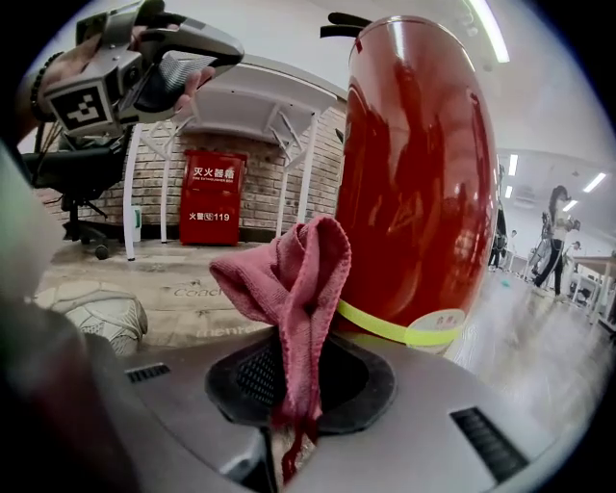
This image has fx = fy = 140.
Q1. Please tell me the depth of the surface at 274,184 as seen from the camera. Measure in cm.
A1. 98.6 cm

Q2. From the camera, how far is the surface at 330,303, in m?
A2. 0.093 m

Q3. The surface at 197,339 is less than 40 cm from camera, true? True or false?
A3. true

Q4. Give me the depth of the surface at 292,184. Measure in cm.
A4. 104.1 cm

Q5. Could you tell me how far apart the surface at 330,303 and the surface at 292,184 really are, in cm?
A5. 110.2 cm

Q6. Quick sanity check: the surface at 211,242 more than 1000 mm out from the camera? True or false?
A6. false

